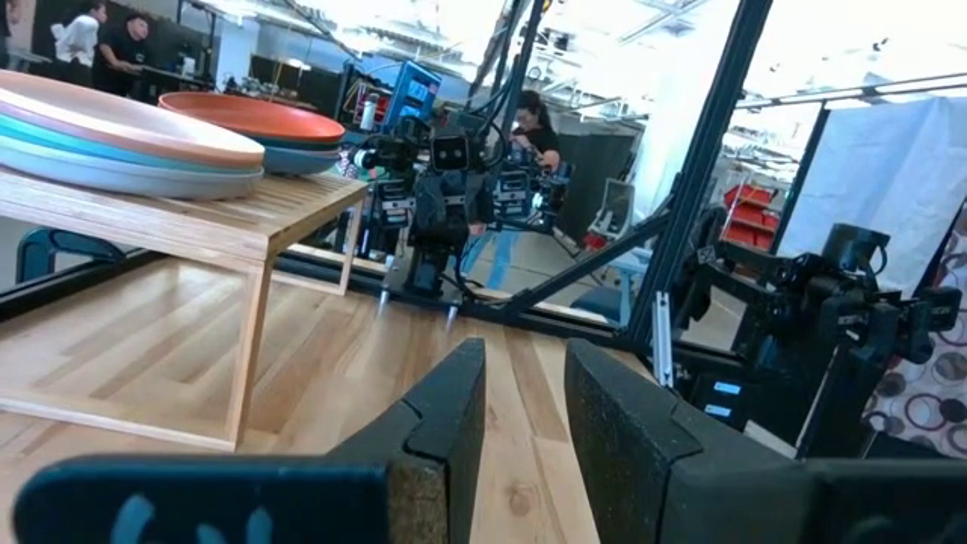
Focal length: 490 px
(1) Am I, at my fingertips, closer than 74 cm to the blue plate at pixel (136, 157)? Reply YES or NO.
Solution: YES
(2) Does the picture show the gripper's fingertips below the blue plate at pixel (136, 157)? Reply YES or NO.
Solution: YES
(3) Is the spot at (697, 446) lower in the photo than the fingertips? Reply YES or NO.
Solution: YES
